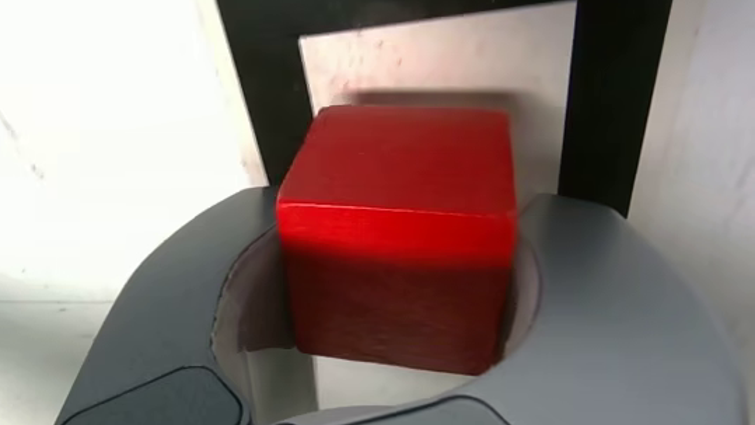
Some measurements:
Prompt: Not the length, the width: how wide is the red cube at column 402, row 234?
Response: Maybe 4.0 centimetres.

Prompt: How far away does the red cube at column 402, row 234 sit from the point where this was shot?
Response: The depth is 9.2 centimetres.

